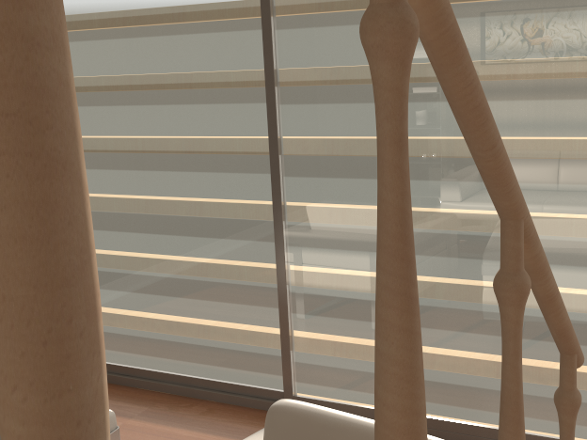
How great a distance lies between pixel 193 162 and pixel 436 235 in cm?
125

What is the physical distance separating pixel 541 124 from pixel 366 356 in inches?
50.6

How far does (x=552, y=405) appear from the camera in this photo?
3340mm

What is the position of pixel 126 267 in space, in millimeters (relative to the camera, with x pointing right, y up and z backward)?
(-859, -245, -4327)

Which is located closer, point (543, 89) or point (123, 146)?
point (543, 89)

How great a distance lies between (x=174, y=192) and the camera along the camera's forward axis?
4082 mm

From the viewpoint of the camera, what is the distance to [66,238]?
1.17 ft

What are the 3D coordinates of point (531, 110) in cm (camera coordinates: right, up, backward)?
(91, 42, -315)

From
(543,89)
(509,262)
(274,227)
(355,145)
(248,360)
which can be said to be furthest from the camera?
(248,360)

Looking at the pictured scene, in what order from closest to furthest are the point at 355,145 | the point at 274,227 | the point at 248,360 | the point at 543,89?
the point at 543,89 < the point at 355,145 < the point at 274,227 < the point at 248,360

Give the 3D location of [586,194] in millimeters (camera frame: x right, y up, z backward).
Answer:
(1106, 98, -3117)

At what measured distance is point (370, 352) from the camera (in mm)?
3702

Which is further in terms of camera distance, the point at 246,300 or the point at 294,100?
the point at 246,300

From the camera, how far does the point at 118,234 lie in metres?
4.31

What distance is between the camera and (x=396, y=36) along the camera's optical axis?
2.28 feet

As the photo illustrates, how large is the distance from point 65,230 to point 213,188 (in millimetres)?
3625

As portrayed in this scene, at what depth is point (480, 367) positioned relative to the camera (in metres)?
3.46

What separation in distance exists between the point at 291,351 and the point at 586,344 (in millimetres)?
1349

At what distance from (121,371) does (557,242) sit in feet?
8.00

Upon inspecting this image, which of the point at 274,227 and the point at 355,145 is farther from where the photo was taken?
the point at 274,227

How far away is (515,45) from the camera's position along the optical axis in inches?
124

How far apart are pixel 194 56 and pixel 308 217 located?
92 centimetres

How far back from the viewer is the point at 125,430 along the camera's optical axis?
3.92 meters
